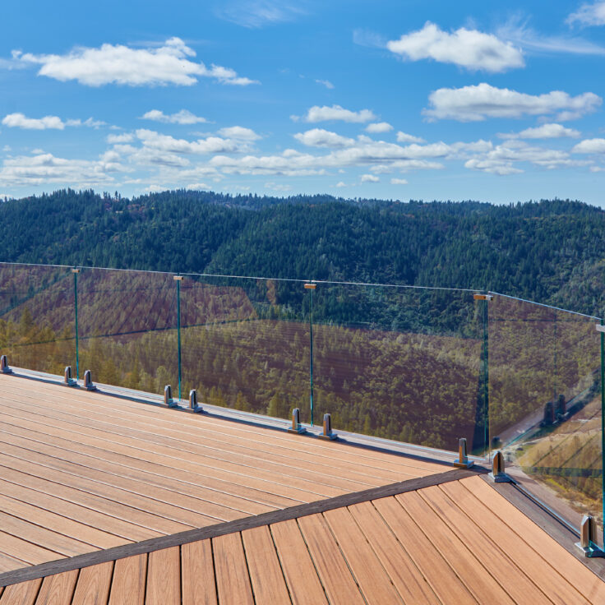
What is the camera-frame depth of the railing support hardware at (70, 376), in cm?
483.6
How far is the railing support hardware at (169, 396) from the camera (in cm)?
427.7
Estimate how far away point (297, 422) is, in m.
3.691
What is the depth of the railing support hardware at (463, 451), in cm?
310.5
